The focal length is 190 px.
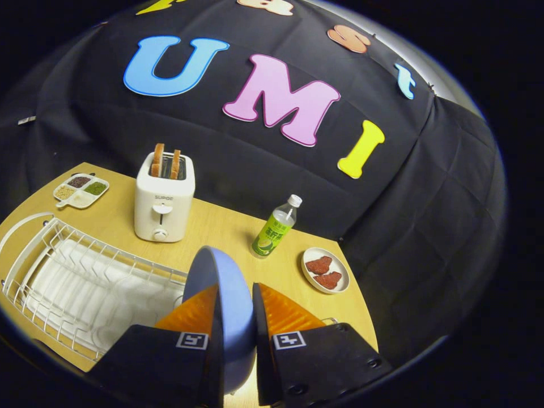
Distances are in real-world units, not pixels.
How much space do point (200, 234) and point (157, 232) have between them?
0.456 feet

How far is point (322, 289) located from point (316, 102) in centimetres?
66.1

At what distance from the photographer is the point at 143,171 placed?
0.992 ft

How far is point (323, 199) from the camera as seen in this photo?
2.620 ft

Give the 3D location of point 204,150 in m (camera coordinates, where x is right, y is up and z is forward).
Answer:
(-0.207, 0.199, 0.541)

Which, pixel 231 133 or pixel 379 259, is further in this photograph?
pixel 379 259

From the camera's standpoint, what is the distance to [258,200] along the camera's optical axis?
0.710 m

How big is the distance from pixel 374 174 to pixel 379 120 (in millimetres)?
301

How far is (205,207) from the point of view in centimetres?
56.1

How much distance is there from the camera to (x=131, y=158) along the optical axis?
478 mm

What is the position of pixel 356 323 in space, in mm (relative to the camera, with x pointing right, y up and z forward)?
(275, -396, 396)

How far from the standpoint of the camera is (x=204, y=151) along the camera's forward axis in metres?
0.543

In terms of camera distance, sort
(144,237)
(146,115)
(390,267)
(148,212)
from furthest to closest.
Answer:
1. (390,267)
2. (146,115)
3. (144,237)
4. (148,212)

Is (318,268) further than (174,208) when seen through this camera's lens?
Yes

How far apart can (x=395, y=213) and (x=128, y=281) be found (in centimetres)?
110.6

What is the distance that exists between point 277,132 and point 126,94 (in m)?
0.525

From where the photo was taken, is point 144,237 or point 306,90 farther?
point 306,90

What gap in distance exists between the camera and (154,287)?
25.7 cm

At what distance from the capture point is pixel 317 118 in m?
0.568

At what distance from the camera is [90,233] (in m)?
0.259

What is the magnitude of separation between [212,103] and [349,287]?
31.57 inches

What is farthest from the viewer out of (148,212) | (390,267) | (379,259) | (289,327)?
(379,259)

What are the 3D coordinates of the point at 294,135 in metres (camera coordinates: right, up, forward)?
(0.085, 0.263, 0.588)
